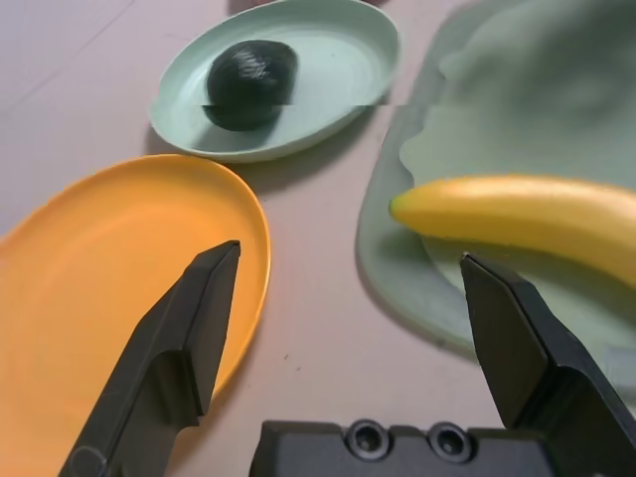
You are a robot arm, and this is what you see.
- Which has fewer pixel columns between it and the image's right edge: the avocado or the banana?
- The banana.
- If a sideways scanning beam hits the avocado after the banana, is it travelling toward the left or right?
- Left.
- A horizontal line sweeps down the photo from the top edge. Which of the avocado or the banana does it touch first?
- The avocado.
- Sweeping your gaze up the frame from its lower edge, which would you notice first, the avocado or the banana?
- The banana.
